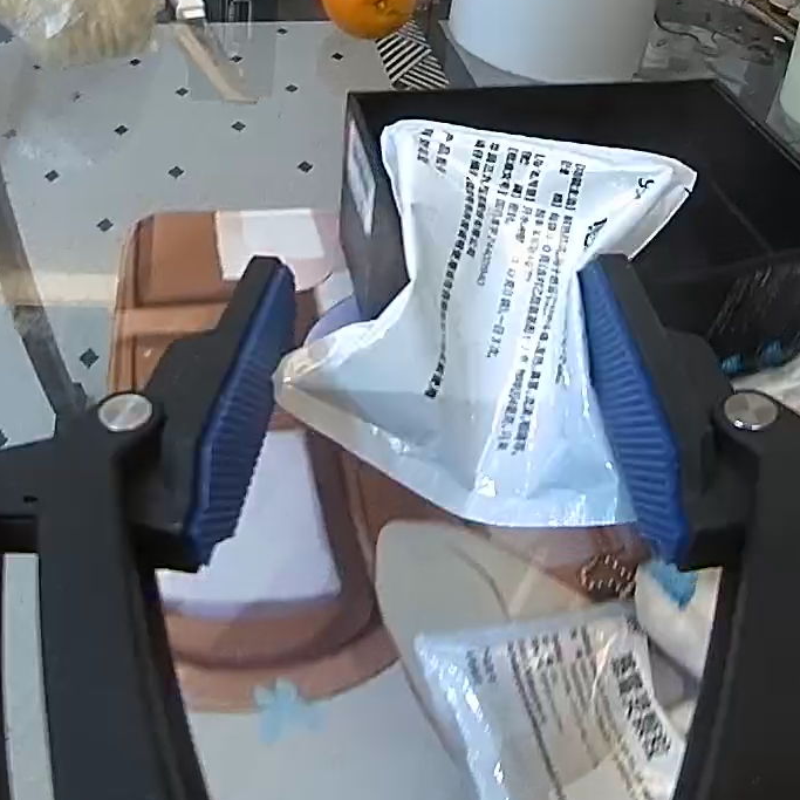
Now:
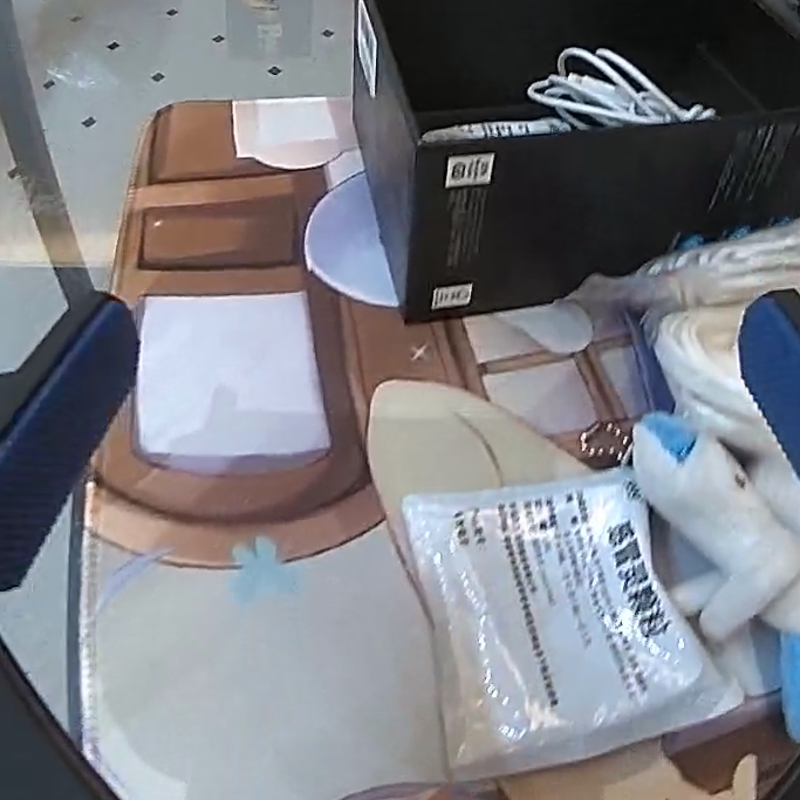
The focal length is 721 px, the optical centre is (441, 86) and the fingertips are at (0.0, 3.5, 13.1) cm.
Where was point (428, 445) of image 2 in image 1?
[434, 584]
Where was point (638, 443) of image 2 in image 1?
[641, 587]
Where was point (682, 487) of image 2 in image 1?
[682, 628]
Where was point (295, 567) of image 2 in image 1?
[317, 707]
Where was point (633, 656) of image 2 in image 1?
[638, 773]
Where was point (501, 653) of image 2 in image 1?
[518, 779]
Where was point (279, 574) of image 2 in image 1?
[301, 715]
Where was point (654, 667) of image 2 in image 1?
[657, 781]
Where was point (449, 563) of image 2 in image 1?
[464, 699]
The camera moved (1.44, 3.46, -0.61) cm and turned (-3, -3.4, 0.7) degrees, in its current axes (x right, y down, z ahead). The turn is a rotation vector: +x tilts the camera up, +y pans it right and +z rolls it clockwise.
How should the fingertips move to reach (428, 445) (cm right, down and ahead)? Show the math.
Match in image 1: (434, 584)
Lens distortion: too large to triangulate
Depth ≈ 18.7 cm
Right of the camera ≈ -0.4 cm
Down from the camera ≈ 10.2 cm
From the fingertips = (right, down, depth) - fingertips = (-0.4, 10.2, 18.7) - (0.0, 3.5, 13.1) = (-0.4, 6.7, 5.6) cm
Between the fingers? no
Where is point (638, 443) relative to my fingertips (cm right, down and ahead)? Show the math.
Match in image 1: (641, 587)
Lens distortion: too large to triangulate
Depth ≈ 15.9 cm
Right of the camera ≈ 4.9 cm
Down from the camera ≈ 8.9 cm
From the fingertips = (right, down, depth) - fingertips = (4.9, 8.9, 15.9) - (0.0, 3.5, 13.1) = (4.9, 5.4, 2.8) cm
Between the fingers? no
